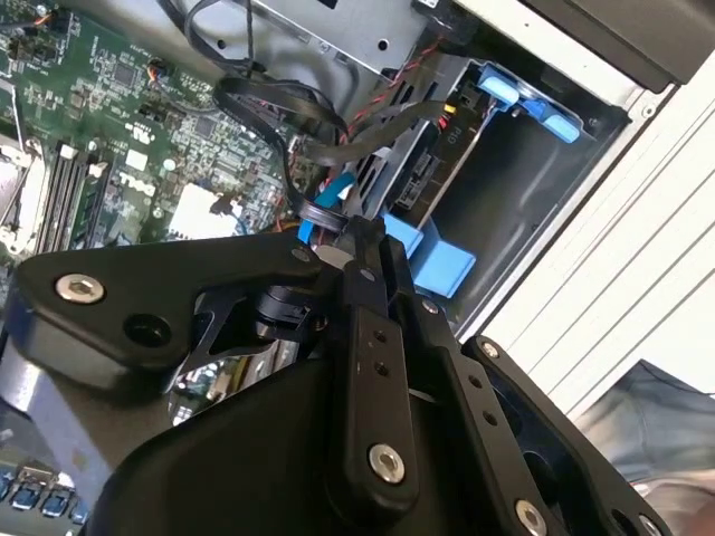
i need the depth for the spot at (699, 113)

~33.3 centimeters

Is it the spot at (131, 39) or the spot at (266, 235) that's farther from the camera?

the spot at (131, 39)

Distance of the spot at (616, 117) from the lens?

~17.8 centimeters

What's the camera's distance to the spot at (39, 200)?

~33.2 centimeters

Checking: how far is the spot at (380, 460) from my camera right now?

~6.6 centimeters

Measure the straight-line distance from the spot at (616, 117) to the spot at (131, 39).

~29.5 centimeters

